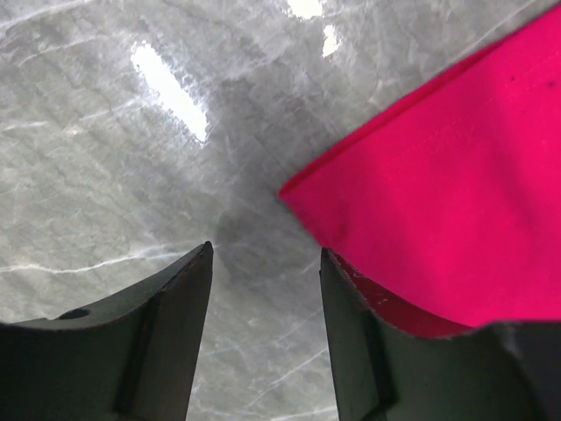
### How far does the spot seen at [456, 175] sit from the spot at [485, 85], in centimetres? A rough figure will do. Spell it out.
four centimetres

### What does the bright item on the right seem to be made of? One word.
Fabric

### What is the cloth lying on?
The cloth is lying on a grey marbled surface.

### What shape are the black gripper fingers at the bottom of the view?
They taper upward to narrow tips.

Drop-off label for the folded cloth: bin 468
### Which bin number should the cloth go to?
Bin 468

